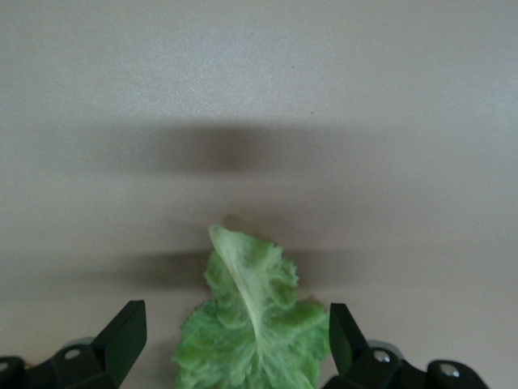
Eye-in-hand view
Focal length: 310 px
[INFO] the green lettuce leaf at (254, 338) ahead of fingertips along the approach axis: 0.05m
